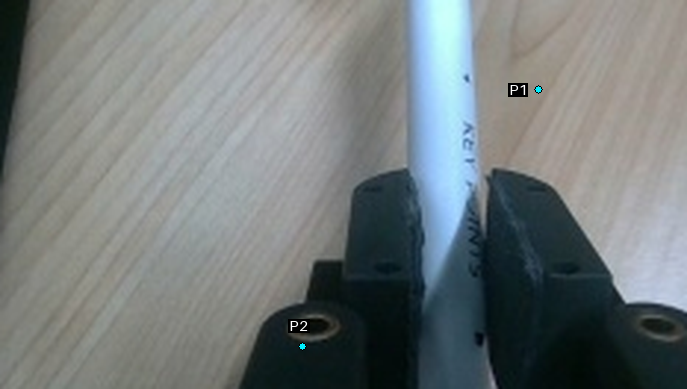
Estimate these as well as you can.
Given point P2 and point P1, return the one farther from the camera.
Point P1, I'd say.
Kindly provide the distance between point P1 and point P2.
Somewhere around 118 mm.
